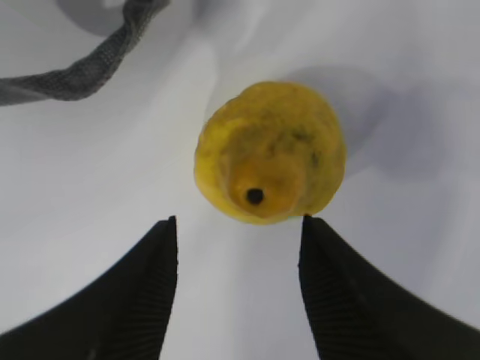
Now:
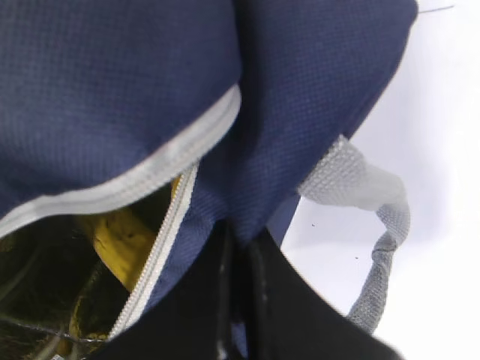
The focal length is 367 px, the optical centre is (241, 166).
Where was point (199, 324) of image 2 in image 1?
on the gripper
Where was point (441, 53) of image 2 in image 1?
out of view
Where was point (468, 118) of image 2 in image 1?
out of view
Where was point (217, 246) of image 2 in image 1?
on the gripper
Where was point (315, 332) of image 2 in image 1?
on the gripper
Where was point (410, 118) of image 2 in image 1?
out of view
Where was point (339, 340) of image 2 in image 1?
on the gripper
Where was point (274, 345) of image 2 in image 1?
on the gripper
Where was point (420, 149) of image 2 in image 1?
out of view
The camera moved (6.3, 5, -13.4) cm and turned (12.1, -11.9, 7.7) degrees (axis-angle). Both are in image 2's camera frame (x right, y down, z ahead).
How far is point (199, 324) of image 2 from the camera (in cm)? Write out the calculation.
Same point in image 1: it moves with the camera, so can't triangulate
Depth by eye ~ 6.6 cm
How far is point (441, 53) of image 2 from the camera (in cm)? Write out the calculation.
Same point in image 1: out of view, so can't triangulate
Depth by eye ~ 32.8 cm
